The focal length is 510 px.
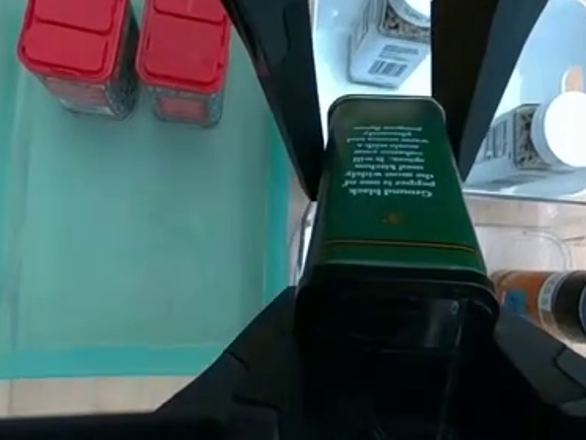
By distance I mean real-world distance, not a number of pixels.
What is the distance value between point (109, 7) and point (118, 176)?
113mm

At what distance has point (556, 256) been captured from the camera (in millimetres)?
400

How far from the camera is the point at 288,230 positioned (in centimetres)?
36.6

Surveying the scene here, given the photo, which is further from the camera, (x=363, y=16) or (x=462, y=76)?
(x=363, y=16)

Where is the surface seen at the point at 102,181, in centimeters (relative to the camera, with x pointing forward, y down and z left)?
(35.1, -2.6, 12.7)

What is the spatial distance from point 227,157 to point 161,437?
13.25 inches

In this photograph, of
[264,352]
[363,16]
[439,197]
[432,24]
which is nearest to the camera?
[264,352]

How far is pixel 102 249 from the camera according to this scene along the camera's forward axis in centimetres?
34.7

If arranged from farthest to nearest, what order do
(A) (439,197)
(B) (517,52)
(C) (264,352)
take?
(B) (517,52)
(A) (439,197)
(C) (264,352)

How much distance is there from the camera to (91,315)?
0.342 m

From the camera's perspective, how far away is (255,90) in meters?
0.372

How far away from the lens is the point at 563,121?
287 mm

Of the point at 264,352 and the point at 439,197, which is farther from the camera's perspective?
the point at 439,197

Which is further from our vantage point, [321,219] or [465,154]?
[465,154]

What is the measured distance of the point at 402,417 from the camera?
0.277ft

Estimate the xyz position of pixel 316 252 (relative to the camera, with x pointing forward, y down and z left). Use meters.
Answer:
(0.084, 0.005, -0.004)

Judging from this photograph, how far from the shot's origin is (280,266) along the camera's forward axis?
1.184ft

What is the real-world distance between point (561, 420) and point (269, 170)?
320 millimetres

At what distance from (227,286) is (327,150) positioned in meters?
0.252

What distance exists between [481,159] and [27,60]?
0.284 meters

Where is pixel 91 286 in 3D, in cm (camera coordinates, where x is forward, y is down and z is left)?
(34.4, 4.4, 13.2)

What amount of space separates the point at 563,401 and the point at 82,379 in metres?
0.337

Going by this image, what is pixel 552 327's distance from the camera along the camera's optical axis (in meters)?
0.302
